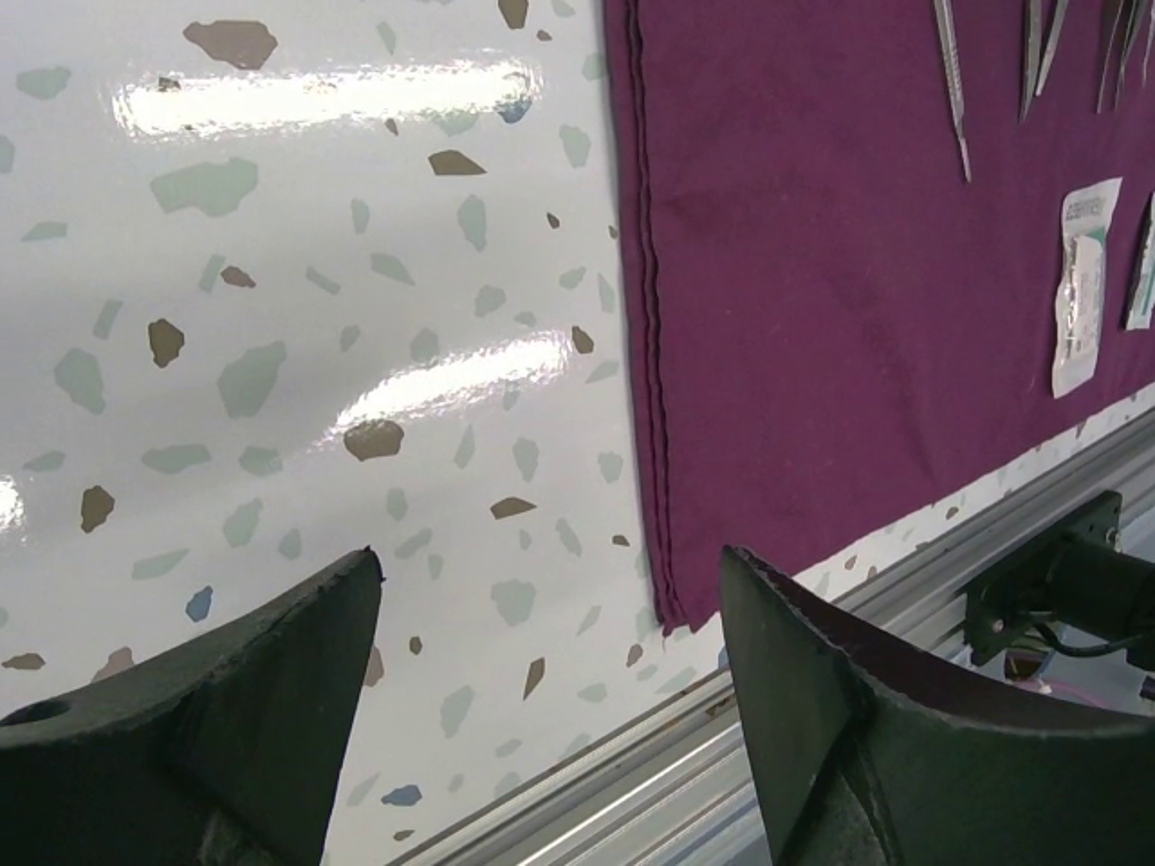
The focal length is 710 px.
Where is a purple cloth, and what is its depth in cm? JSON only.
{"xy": [840, 305], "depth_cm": 32.4}
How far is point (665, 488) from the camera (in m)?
0.292
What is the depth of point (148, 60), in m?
0.170
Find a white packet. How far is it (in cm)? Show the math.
Location: (1089, 208)
Endpoints: (1065, 393), (1093, 186)
Size in pixels = sqrt((1093 - 1065)^2 + (393 - 186)^2) = 209 px
Physical size ≈ 13.0 cm
Depth = focal length * physical size / size in pixels = 710 * 13.0 / 209 = 44.2 cm
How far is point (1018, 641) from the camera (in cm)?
51.3
